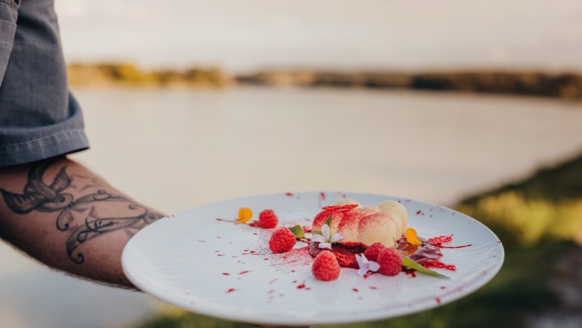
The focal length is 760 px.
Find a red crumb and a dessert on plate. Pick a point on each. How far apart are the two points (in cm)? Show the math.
Red crumb: pixel (340, 207), depth ≈ 59.4 cm
Dessert on plate: pixel (365, 222), depth ≈ 57.1 cm
Offset across the image ≈ 2.0 cm
Depth offset = 59.4 - 57.1 = 2.3 cm
Distance = √(offset across the image² + depth offset²) = √(2.0² + 2.3²) = 3.0 cm
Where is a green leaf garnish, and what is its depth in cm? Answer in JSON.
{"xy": [420, 267], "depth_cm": 49.9}
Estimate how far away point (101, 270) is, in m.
0.613
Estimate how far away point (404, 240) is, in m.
0.578
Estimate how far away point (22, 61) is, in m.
0.632
